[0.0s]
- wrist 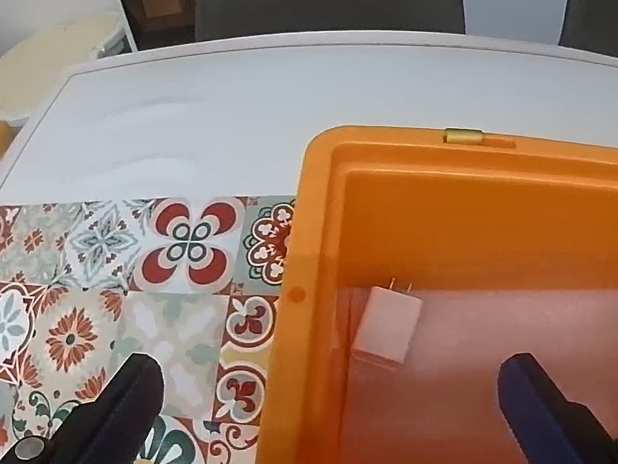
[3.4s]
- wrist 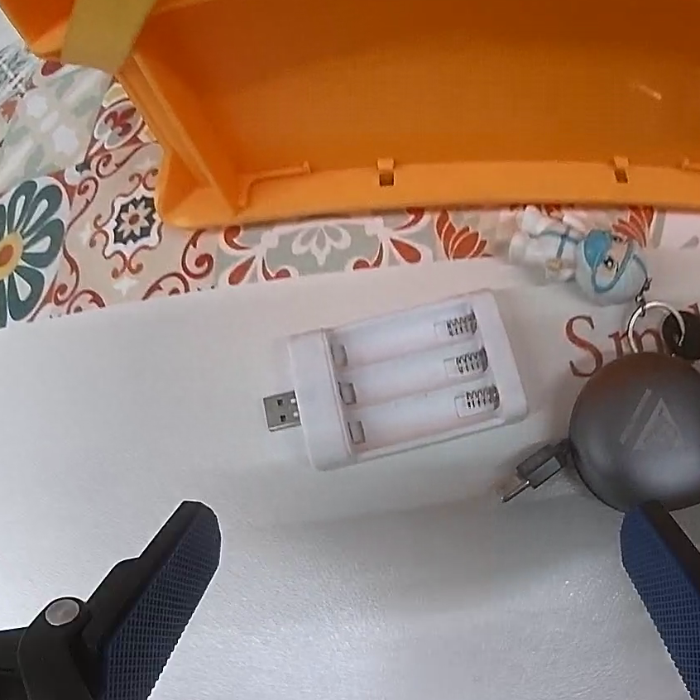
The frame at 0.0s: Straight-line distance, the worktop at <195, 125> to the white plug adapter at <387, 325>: 0.315 m.
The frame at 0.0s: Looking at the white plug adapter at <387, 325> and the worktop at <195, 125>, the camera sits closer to the white plug adapter.
